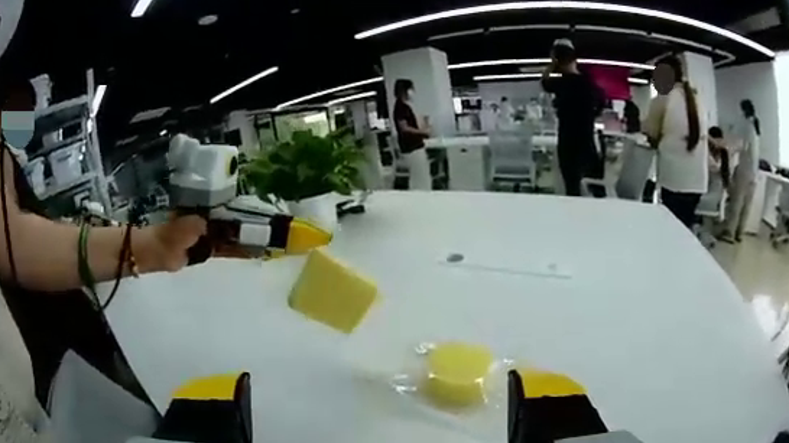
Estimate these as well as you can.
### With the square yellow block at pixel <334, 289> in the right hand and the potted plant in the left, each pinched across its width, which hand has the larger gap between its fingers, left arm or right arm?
left arm

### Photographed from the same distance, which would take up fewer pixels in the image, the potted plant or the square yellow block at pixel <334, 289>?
the square yellow block

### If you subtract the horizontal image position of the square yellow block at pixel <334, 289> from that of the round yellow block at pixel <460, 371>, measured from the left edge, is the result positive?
yes

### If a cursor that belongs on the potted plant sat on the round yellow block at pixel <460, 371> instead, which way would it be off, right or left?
right

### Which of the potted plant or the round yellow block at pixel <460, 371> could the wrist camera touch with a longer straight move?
the potted plant

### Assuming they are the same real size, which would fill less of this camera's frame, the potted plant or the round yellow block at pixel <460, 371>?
the potted plant

